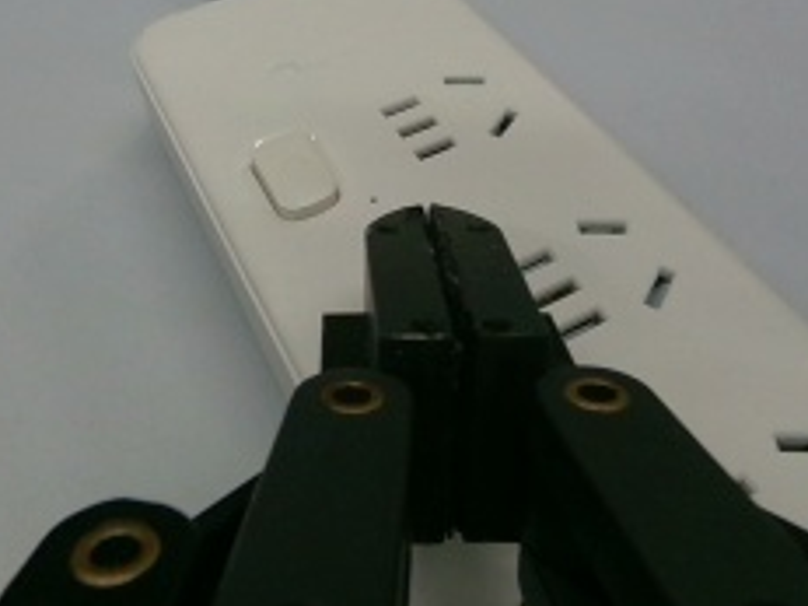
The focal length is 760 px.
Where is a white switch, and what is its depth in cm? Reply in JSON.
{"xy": [292, 162], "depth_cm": 13.3}
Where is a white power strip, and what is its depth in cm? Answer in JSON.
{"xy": [348, 99], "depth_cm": 14.4}
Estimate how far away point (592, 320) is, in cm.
11.3
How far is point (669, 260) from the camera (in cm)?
11.7
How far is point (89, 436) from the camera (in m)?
0.14
